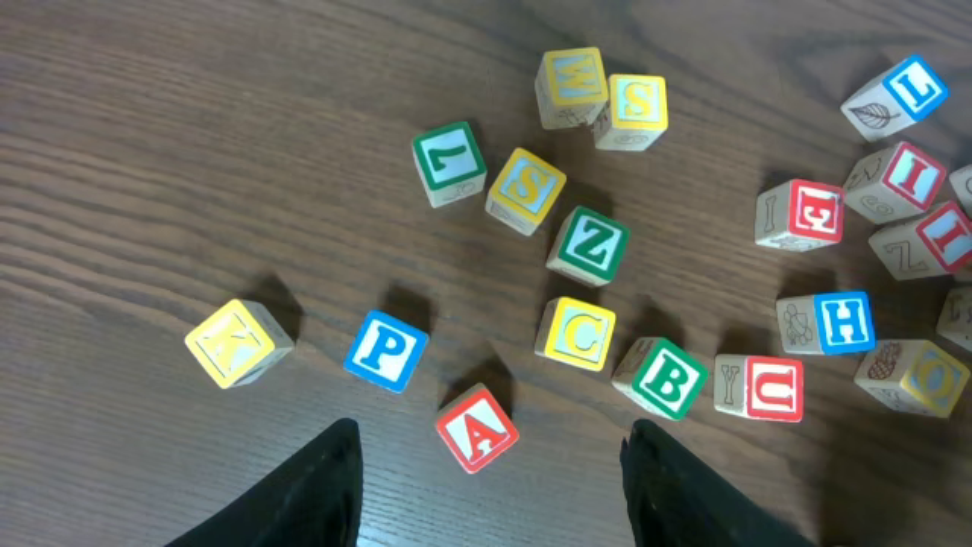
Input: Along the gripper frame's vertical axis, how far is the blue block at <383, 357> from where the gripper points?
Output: Down by 0.063 m
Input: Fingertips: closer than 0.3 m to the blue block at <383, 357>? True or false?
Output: True
